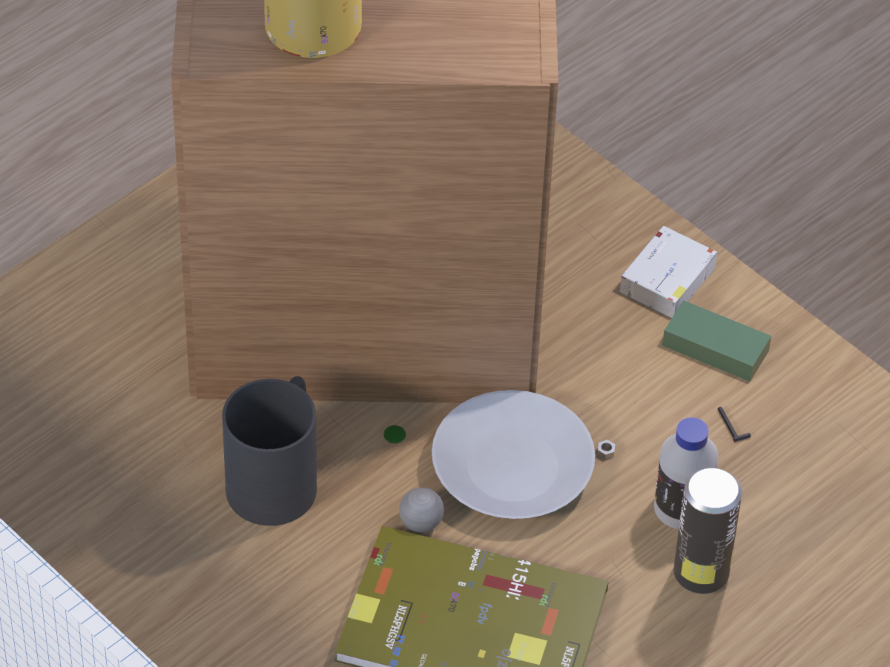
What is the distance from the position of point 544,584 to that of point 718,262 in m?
0.462

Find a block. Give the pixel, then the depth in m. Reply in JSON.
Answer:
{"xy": [716, 340], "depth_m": 3.181}

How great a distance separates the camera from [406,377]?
3121 mm

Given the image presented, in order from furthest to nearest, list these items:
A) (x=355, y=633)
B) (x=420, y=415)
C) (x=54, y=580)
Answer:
(x=420, y=415)
(x=355, y=633)
(x=54, y=580)

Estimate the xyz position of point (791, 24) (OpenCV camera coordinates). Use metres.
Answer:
(0.527, -0.471, 4.847)

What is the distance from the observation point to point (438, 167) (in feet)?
9.491

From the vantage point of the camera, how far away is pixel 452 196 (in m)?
2.922

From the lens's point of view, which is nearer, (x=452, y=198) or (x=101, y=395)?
(x=452, y=198)

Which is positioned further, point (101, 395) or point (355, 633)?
point (101, 395)

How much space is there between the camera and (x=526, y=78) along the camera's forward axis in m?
2.818

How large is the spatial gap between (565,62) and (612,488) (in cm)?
178.3

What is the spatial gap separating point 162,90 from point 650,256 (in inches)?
64.14

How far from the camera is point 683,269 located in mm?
3237

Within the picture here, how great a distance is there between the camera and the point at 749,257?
453.6 cm

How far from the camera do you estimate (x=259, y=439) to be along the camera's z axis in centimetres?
308.1

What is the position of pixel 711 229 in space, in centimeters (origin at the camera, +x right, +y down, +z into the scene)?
(38.2, -14.9, 456.9)

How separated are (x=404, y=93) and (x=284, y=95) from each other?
10.6 centimetres

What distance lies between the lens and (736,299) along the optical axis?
3.248 metres

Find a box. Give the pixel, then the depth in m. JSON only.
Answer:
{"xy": [667, 271], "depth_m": 3.235}
